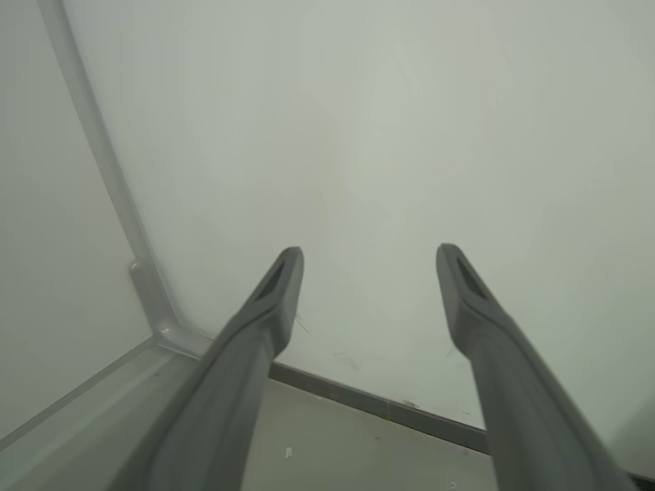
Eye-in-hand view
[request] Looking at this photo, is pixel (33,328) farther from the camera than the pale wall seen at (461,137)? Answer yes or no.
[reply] Yes.
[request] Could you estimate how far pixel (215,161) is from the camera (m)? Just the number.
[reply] 0.506
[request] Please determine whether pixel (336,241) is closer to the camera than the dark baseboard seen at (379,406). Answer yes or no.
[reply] Yes.
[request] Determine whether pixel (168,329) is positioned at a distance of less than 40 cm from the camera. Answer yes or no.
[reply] No.
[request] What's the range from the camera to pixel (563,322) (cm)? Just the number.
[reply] 34.1
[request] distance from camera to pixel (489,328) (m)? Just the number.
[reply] 0.076
